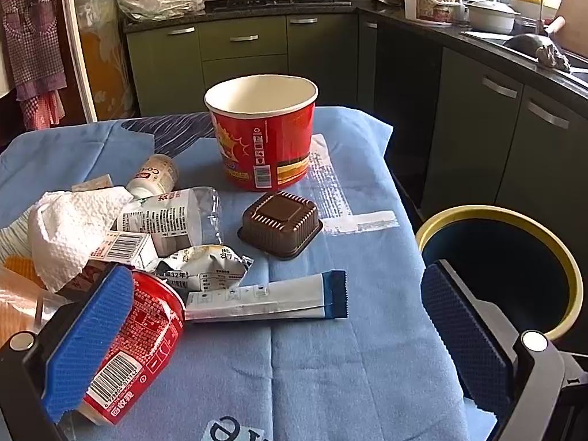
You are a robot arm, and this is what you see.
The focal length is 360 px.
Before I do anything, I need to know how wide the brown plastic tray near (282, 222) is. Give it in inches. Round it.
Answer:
3 in
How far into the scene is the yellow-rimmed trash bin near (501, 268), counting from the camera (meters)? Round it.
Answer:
0.42 m
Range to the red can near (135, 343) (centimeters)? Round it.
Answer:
19 cm
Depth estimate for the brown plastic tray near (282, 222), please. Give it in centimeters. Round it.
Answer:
32 cm
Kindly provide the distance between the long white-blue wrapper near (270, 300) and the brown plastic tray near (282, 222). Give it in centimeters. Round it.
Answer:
9 cm
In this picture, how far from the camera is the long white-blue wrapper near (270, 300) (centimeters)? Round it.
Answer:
25 cm
